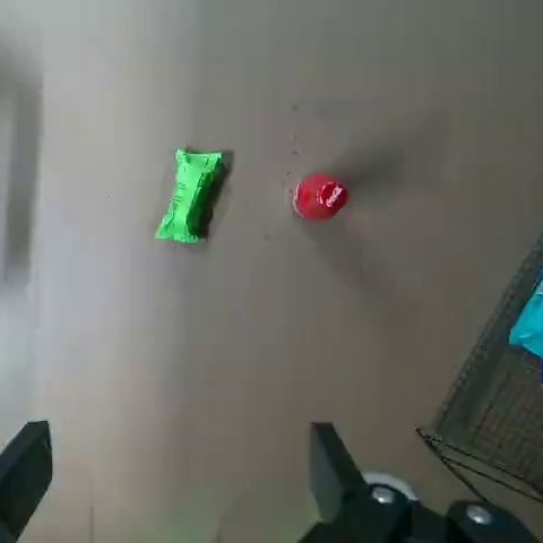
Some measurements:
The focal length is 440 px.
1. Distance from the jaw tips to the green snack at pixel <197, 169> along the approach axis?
About 0.414 m along the axis.
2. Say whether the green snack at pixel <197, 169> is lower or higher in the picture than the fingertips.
In the picture, the green snack at pixel <197, 169> appears higher than the fingertips.
